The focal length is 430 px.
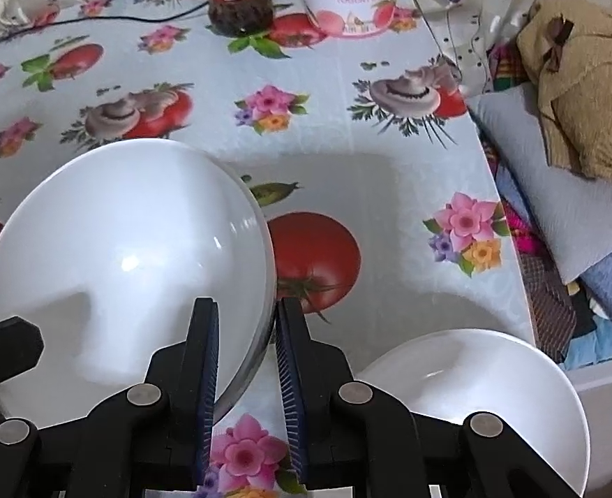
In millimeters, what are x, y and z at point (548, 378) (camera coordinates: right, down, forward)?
(99, 54, 149)

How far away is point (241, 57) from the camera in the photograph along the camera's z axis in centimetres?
35.8

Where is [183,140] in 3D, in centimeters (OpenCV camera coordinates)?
(-9.1, -8.1, 30.6)

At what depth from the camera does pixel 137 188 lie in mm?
154

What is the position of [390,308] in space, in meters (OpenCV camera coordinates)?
(0.046, 0.033, 0.231)

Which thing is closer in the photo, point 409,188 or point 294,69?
point 409,188

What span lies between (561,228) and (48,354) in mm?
502

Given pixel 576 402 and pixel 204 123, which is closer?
pixel 576 402

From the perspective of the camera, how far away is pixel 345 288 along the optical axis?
0.24 meters

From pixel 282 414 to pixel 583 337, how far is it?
0.49 meters

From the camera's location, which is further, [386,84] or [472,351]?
[386,84]

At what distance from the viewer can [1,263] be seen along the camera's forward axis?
134 mm

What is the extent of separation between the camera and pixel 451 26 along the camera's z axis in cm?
46.1

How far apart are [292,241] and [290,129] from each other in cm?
9.5

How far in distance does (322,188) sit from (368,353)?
0.366 ft

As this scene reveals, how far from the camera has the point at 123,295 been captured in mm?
165

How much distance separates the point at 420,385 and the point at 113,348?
124 mm

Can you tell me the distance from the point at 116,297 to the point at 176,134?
184 millimetres

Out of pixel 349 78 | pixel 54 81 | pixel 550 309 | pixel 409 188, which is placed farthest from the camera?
pixel 550 309

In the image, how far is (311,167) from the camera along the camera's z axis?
0.28m

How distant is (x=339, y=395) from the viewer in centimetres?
8.4

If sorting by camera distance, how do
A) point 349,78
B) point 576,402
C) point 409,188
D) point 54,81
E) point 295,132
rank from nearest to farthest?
point 576,402
point 409,188
point 295,132
point 349,78
point 54,81

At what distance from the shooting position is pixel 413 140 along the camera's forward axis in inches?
11.52
